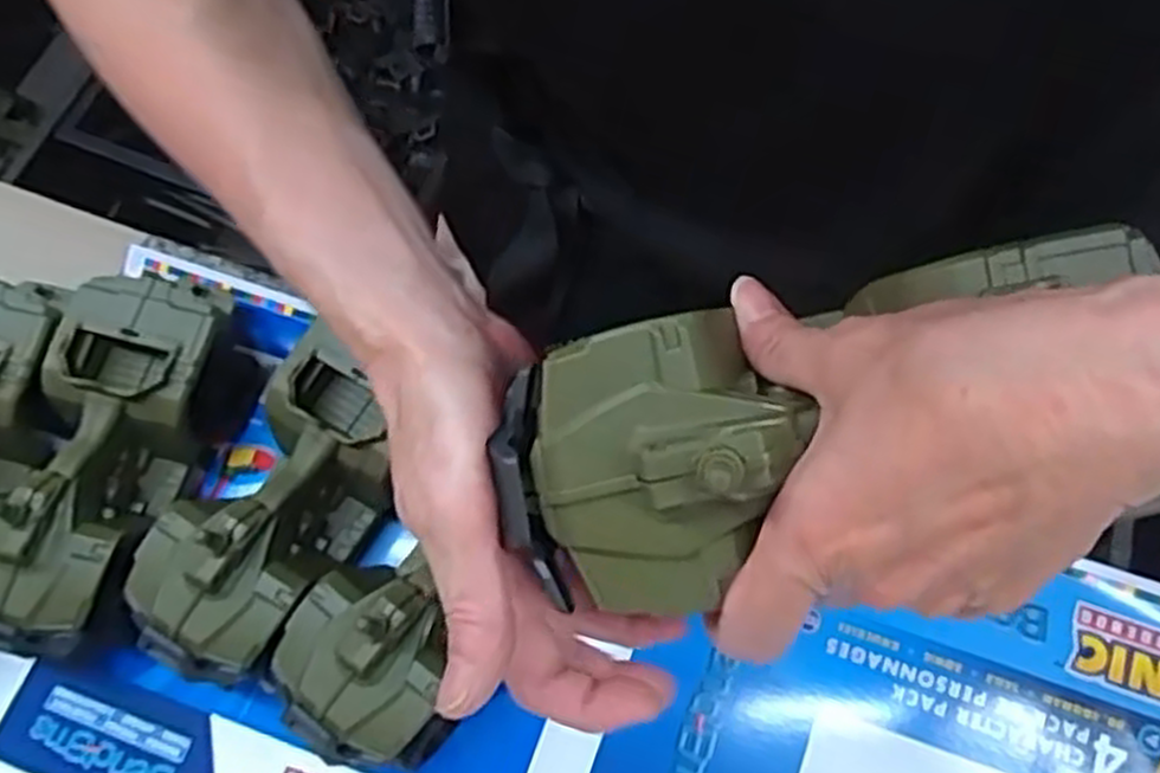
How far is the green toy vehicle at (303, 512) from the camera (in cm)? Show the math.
Endpoints: (366, 378), (150, 651)
Real size ≈ 17.2 cm
Size in the image = √((366 − 150)² + (651 − 378)²) = 348 px
Focal length ≈ 940 px
Distance = focal length × real size / size in the image = 940 × 17.2 / 348 = 46.5 cm
